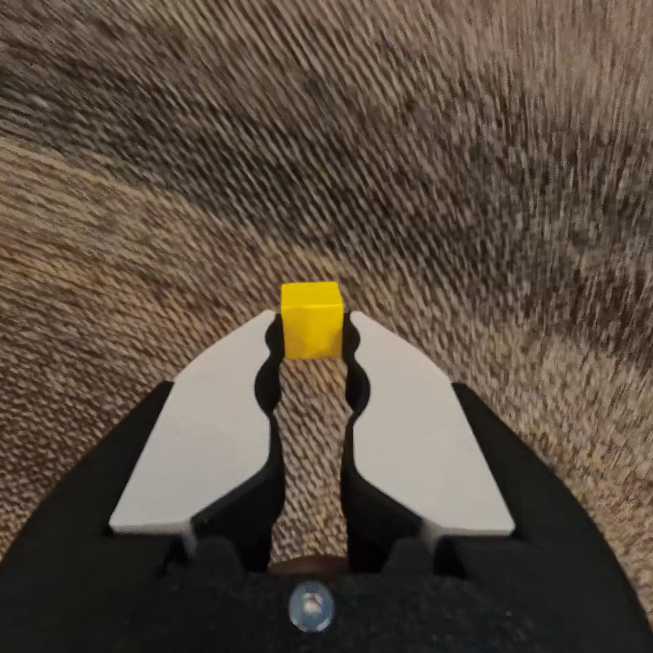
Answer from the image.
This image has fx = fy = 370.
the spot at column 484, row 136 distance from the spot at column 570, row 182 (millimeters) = 65
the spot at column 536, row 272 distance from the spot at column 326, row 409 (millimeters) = 174
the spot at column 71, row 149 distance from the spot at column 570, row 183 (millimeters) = 354
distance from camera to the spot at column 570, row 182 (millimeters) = 260
